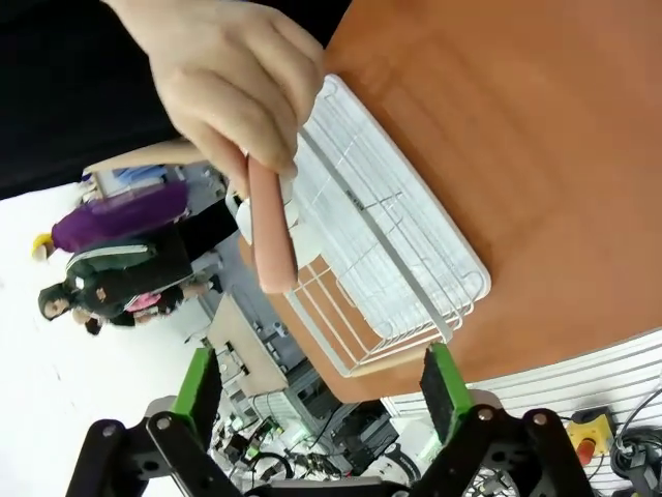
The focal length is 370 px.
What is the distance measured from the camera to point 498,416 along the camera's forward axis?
10.1cm

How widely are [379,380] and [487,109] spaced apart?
673mm

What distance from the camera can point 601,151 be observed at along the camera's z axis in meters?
0.313

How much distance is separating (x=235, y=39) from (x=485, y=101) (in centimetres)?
31.9

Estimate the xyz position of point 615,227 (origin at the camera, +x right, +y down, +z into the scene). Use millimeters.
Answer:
(317, -34, 332)

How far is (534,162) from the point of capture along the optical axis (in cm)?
38.4

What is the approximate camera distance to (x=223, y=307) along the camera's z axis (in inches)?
82.34

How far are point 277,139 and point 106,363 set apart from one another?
216.01 inches

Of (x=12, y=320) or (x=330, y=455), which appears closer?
(x=330, y=455)

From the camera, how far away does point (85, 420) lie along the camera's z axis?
13.046 feet

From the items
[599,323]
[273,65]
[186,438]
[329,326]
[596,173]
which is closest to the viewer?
[186,438]

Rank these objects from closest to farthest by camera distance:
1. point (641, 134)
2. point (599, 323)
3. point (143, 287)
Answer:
point (641, 134) < point (599, 323) < point (143, 287)

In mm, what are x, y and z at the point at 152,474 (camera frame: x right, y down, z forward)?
(-58, 71, 98)

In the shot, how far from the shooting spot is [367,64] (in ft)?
1.652

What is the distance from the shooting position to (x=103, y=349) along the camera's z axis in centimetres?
450.8

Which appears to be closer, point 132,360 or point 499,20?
point 499,20

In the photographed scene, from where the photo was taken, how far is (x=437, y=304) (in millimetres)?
601

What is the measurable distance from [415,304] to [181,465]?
59.5 centimetres

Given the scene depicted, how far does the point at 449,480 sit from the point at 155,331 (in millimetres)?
5588

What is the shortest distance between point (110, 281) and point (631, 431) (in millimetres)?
2489

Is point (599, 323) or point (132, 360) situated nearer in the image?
point (599, 323)

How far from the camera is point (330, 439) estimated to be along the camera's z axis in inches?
73.82

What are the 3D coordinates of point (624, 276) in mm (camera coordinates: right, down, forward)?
(342, 23, 342)
